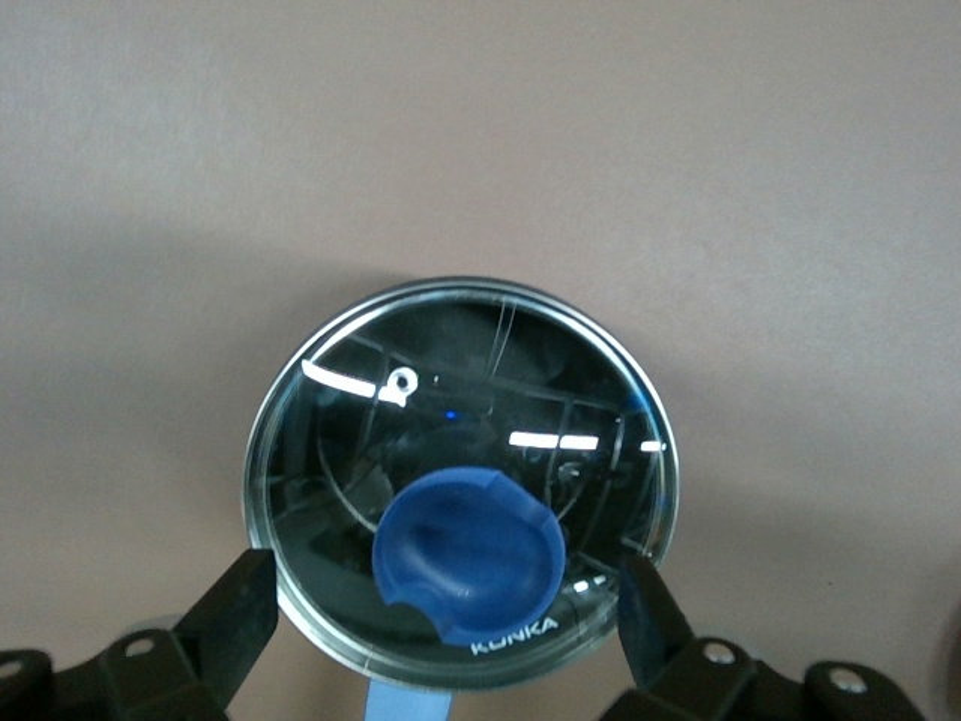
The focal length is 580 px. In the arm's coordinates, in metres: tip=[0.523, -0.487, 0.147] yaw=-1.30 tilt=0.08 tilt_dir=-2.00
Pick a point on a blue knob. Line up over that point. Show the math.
Blue knob: pixel (467, 544)
Where the gripper would land: (448, 552)
Gap right in the image ≈ 0.006 m
Gap up in the image ≈ 0.003 m
Image right, in the arm's axes = (cos(yaw), sin(yaw)) = (cos(-1.30), sin(-1.30)) = (0.267, -0.964)
Image up, in the arm's axes = (-sin(yaw), cos(yaw)) = (0.964, 0.267)
Move = gap right · image right + gap up · image up = 0.006 · (0.267, -0.964) + 0.003 · (0.964, 0.267) = (0.004, -0.005) m
New position = tip + move = (0.523, -0.487) + (0.004, -0.005) = (0.527, -0.492) m
Distance to move = √(0.004² + (-0.005)²) = 0.006 m
Lined up before moving (within 0.02 m)? 0.006 < 0.02, so yes
